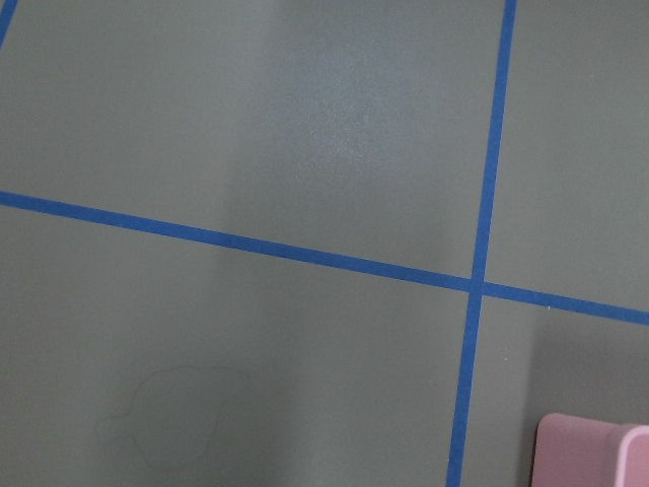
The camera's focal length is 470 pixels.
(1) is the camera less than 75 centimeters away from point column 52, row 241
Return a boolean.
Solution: True
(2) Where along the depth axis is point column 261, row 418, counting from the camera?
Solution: 32.5 centimeters.
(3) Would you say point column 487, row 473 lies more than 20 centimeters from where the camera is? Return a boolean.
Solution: True
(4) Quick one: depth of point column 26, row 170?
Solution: 34.6 centimeters.
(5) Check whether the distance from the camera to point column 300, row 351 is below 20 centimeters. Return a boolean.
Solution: False
